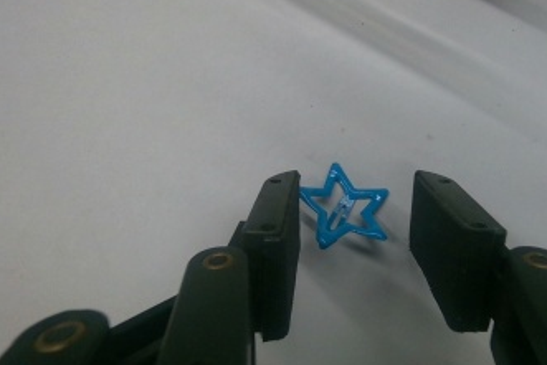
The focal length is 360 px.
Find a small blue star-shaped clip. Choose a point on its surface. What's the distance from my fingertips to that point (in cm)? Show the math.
Where the fingertips would meet: at (345, 197), depth ≈ 11.2 cm
Small blue star-shaped clip: at (346, 215), depth ≈ 11.5 cm
Ahead = object depth - fingertip depth = 11.5 - 11.2 = 0.3 cm
Right of the fingertips ≈ 0.1 cm
Down from the fingertips ≈ 0.6 cm
Straight-line distance = sqrt(ahead^2 + right^2 + down^2) = sqrt(0.3^2 + 0.1^2 + 0.6^2) = 0.7 cm
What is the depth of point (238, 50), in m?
0.134
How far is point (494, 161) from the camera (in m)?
0.121
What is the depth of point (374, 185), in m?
0.119
